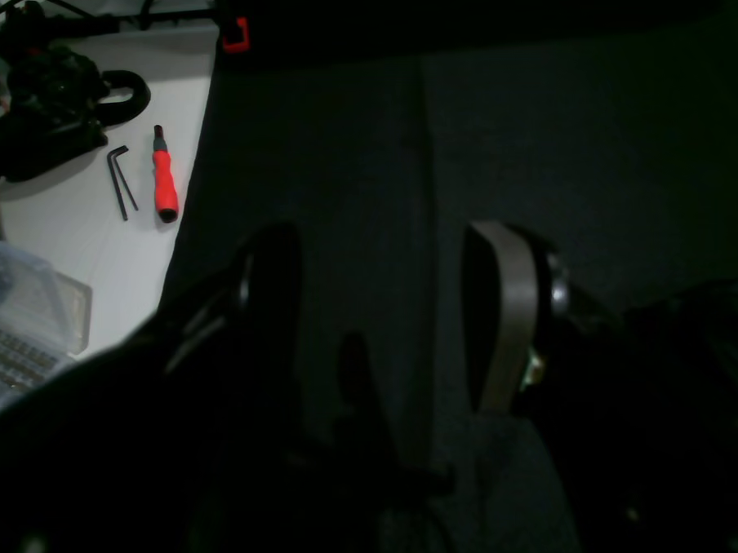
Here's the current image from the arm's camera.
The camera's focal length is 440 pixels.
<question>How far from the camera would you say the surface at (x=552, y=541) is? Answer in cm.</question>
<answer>24.1 cm.</answer>
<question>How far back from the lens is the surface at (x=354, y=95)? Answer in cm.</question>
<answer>44.4 cm.</answer>
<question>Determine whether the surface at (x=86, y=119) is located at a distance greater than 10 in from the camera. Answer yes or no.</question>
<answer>Yes.</answer>
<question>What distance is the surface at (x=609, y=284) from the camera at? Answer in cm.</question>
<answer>30.2 cm.</answer>
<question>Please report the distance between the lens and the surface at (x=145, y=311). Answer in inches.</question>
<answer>14.4 in.</answer>
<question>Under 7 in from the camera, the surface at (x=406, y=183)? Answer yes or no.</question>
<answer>No.</answer>
